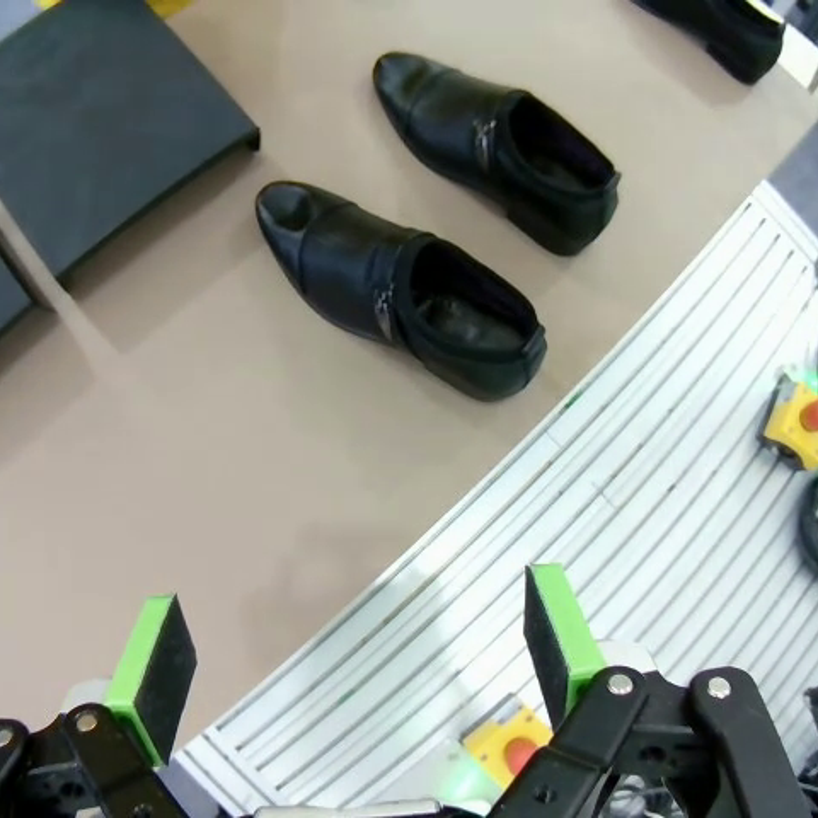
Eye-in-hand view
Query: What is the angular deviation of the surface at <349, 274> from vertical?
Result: 43 deg.
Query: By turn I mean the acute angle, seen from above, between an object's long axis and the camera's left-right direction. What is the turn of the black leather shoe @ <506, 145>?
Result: 41 deg.
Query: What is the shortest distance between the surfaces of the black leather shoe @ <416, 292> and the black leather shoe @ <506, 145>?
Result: 88 millimetres.
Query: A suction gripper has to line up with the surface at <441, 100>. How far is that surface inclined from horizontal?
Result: 33 deg.
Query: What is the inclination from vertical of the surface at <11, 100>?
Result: 77 deg.
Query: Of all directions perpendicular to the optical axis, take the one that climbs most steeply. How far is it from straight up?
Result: 77 deg.
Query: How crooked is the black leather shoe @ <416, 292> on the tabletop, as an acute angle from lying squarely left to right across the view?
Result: 36 deg.
